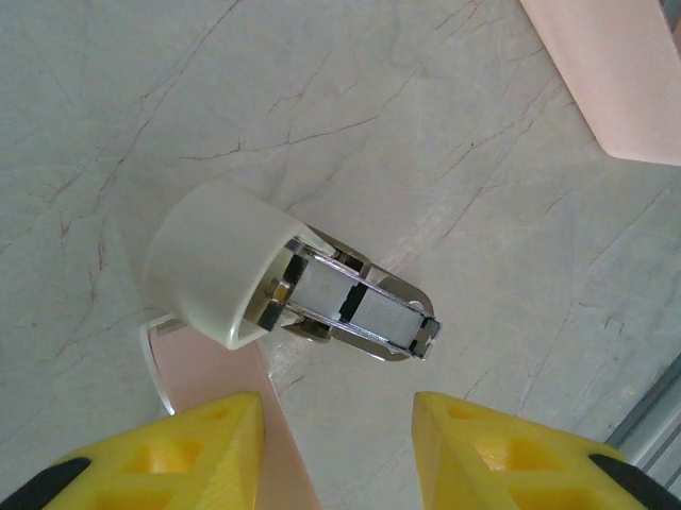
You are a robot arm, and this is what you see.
Which is closer to the camera if you compare the point at x=524, y=349 and the point at x=85, y=309? -> The point at x=85, y=309, I think.
Which is farther from the spot the photo was taken from, the point at x=534, y=262 or the point at x=367, y=49? -> The point at x=534, y=262 is the more distant one.
Give the depth of the point at x=70, y=77 relative to the camera. -> Maybe 10.0 centimetres.
Which is further off, the point at x=666, y=341 or the point at x=455, y=473? -> the point at x=666, y=341
Can you estimate how far the point at x=455, y=473 is from the point at x=85, y=309? -> That's roughly 9.9 centimetres.
